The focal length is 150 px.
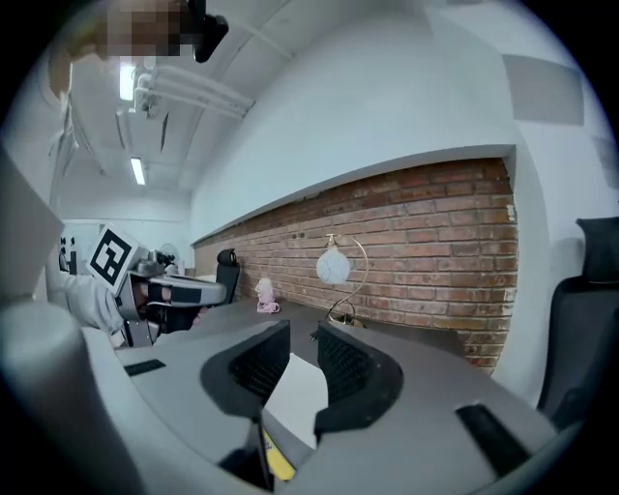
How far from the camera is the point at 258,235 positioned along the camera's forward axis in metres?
1.265

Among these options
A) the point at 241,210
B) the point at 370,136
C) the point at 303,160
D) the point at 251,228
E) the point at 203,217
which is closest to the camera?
the point at 370,136

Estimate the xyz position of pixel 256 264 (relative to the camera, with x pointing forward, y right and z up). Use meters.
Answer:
(1.284, -0.451, -0.141)

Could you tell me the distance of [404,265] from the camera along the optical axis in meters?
0.541

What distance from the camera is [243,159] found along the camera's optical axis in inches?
48.74

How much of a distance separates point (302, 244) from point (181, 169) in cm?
393.7

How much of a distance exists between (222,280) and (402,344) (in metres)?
1.536

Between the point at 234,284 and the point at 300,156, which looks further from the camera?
the point at 234,284

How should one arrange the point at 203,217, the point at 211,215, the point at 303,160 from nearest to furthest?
1. the point at 303,160
2. the point at 211,215
3. the point at 203,217

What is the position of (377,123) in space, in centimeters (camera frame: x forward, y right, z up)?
(45.9, 29.6, 52.3)

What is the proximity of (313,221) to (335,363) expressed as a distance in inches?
31.96

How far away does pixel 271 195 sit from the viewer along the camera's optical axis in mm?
911

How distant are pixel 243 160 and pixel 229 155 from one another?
53.2cm

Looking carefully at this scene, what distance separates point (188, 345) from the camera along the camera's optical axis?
401mm

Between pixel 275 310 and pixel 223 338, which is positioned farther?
pixel 275 310

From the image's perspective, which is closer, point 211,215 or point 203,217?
point 211,215

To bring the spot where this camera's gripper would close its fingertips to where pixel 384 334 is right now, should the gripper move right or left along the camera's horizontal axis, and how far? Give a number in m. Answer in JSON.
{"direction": "right", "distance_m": 0.311}

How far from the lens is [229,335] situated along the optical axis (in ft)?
1.677

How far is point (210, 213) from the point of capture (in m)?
1.936

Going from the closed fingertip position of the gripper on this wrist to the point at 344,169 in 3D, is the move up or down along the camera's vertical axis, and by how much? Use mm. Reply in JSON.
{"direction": "up", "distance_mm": 394}

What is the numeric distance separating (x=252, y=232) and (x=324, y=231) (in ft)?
2.640

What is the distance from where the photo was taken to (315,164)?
0.672 metres

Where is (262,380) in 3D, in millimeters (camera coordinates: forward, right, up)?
(67, -26, -78)

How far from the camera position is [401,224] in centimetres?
54.9

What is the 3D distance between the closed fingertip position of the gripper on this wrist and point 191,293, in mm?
148

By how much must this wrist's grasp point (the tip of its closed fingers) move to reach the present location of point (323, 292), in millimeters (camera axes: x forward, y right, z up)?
(704, 105, -196)

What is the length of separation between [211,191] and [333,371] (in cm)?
259.1
